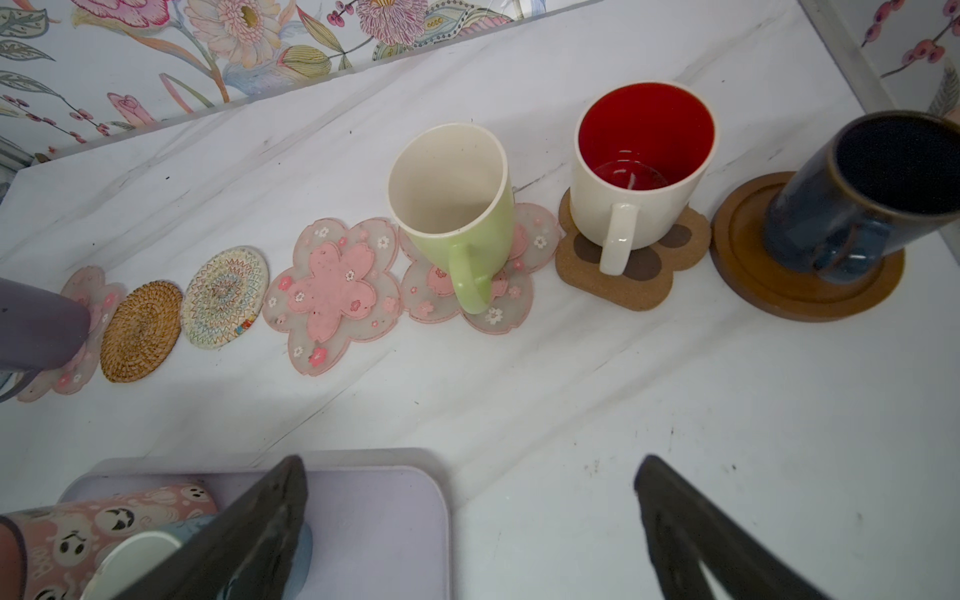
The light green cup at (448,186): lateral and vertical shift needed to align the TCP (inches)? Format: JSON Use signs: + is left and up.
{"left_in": 0.5, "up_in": 1.3}

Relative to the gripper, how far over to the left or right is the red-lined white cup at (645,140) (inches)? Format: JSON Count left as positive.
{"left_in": -5.5}

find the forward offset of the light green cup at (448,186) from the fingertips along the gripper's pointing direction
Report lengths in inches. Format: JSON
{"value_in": 8.3}

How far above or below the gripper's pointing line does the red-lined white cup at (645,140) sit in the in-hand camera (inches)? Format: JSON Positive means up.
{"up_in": 2.5}

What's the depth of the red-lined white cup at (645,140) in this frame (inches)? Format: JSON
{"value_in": 10.1}

